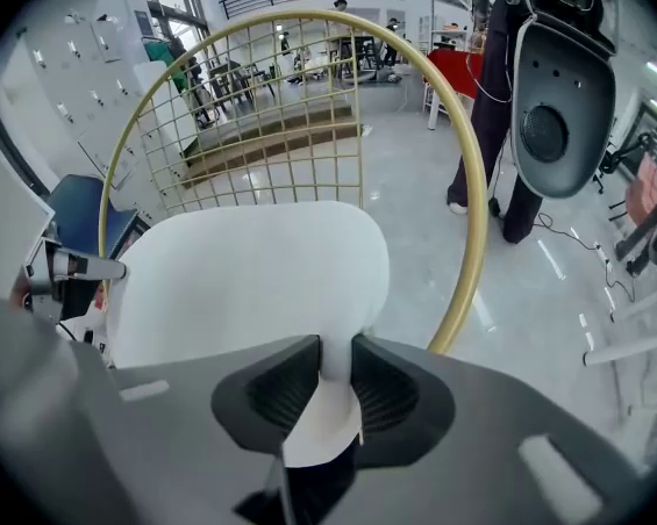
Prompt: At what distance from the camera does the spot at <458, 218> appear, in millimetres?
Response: The camera is 750 mm from the spot at <458, 218>.

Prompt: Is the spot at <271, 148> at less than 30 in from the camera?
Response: No.

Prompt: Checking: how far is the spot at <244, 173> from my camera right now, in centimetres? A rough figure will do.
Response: Maybe 127 cm.

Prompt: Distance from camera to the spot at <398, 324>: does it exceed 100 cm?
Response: No.

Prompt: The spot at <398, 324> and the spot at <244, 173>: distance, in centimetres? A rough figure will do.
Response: It comes to 150 cm.

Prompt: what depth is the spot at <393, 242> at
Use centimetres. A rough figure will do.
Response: 75 cm or so.

